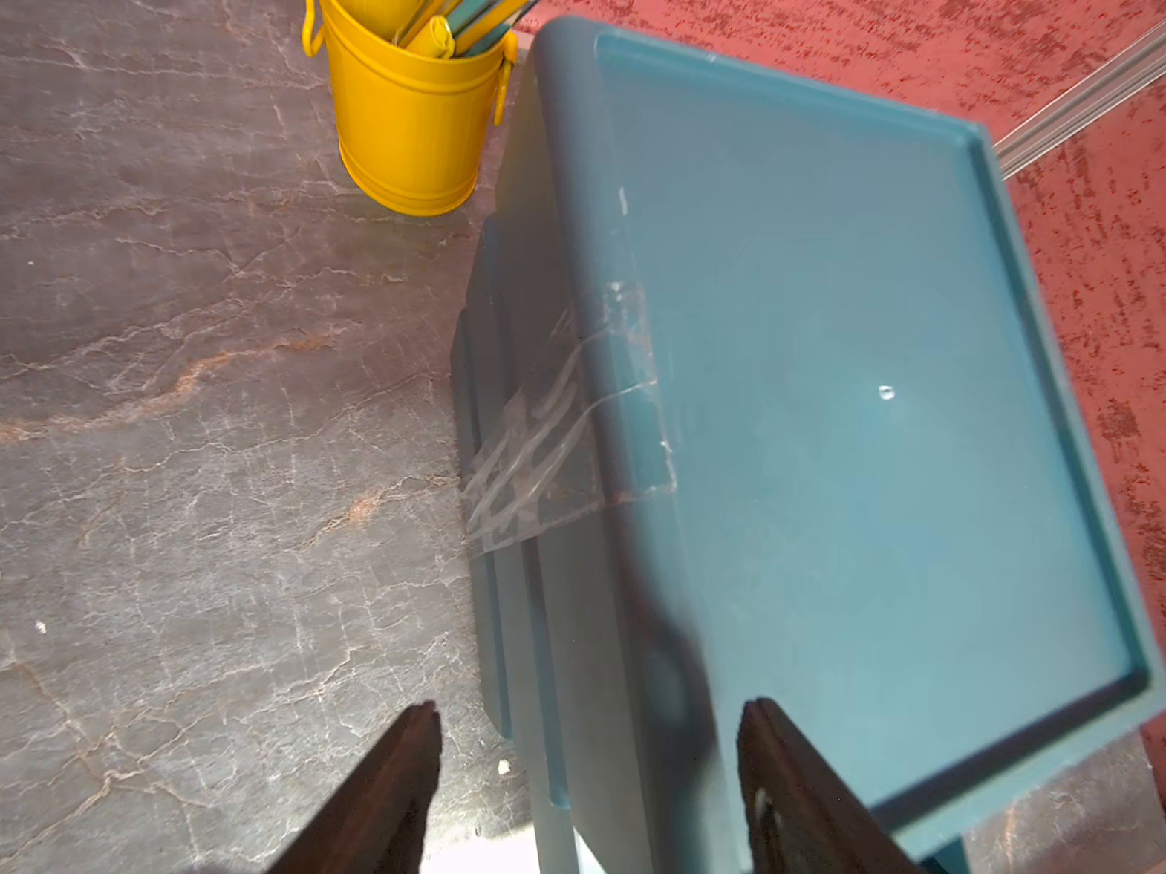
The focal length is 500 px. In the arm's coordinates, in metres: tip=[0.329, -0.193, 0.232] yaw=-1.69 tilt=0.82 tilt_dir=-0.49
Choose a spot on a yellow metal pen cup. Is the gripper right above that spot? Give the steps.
Yellow metal pen cup: pixel (414, 103)
Spot straight below the gripper: (449, 638)
Gap right in the picture ≈ -0.048 m
Gap up in the picture ≈ 0.256 m
Picture right, in the arm's axes = (cos(yaw), sin(yaw)) = (cos(-1.69), sin(-1.69)) = (-0.119, -0.993)
Picture up, in the arm's axes = (-sin(yaw), cos(yaw)) = (0.993, -0.119)
Move = gap right × picture right + gap up × picture up = -0.048 × (-0.119, -0.993) + 0.256 × (0.993, -0.119) = (0.260, 0.017) m
Target = tip + move = (0.329, -0.193) + (0.260, 0.017) = (0.589, -0.176) m
Distance to move = √(0.260² + 0.017²) = 0.261 m
Lined up (within 0.02 m)? 0.261 ≥ 0.02, so no
